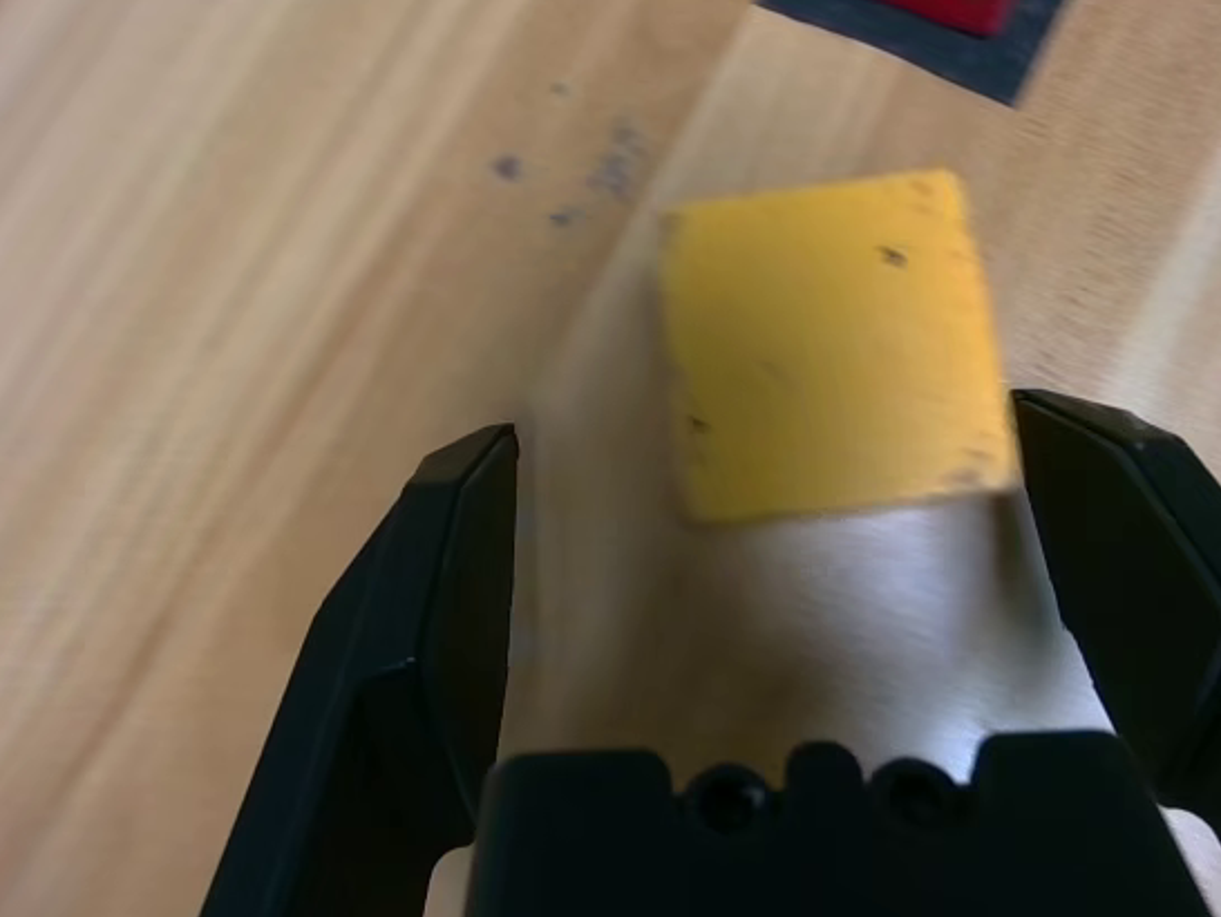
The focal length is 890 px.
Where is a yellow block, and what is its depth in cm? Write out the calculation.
Pixel: (833, 352)
Opposite edges: (812, 189), (855, 508)
Apparent size = sqrt((855 - 812)^2 + (508 - 189)^2) = 322 px
Actual size: about 4.4 cm
Distance = focal length * actual size / apparent size = 890 * 4.4 / 322 = 12.2 cm
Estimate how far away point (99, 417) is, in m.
0.160
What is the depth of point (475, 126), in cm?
15.9
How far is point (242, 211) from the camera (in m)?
0.162
